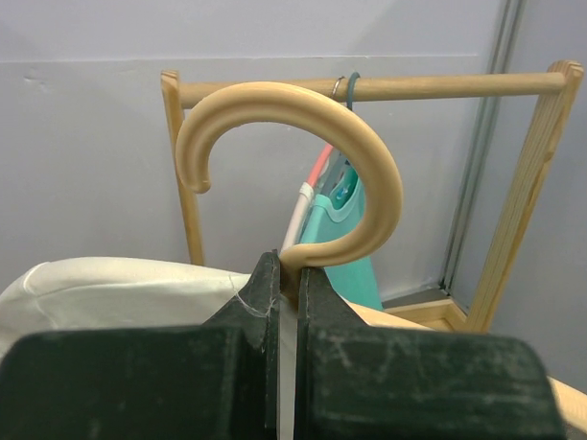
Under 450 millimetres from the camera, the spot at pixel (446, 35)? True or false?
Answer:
False
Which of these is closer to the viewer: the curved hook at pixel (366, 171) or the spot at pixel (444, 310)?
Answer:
The curved hook at pixel (366, 171)
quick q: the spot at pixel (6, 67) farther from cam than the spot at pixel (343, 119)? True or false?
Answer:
True
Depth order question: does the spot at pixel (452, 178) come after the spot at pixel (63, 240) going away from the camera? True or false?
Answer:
True
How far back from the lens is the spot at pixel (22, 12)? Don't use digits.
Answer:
Four hundred ninety-four millimetres
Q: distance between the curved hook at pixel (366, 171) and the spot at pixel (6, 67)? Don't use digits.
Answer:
Six hundred twenty millimetres
